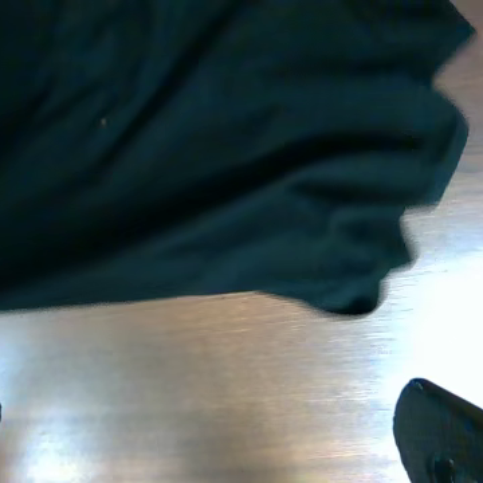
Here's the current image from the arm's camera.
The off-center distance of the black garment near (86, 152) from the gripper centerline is 95 mm left.
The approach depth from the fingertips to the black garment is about 301 mm.
